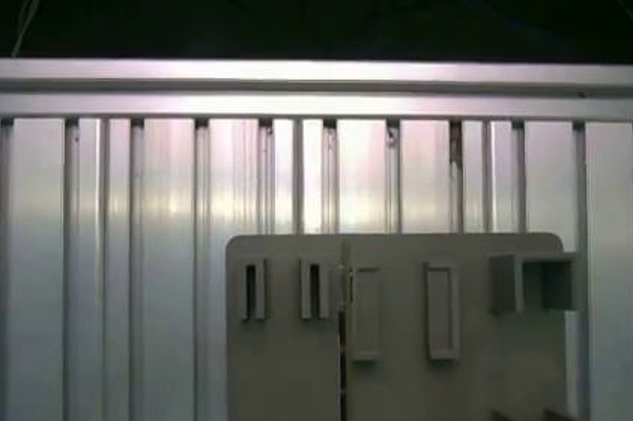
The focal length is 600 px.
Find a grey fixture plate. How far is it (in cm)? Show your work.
Position in the image: (463, 418)
Edge pixels: (229, 393), (566, 389)
Size in the image = sqrt((566 - 229)^2 + (393 - 389)^2) = 337 px
True size ≈ 20.4 cm
Depth = focal length * true size / size in the image = 600 * 20.4 / 337 = 36.3 cm
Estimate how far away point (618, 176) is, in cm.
37.7
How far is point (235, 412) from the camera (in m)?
0.355
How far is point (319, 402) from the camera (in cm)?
35.6
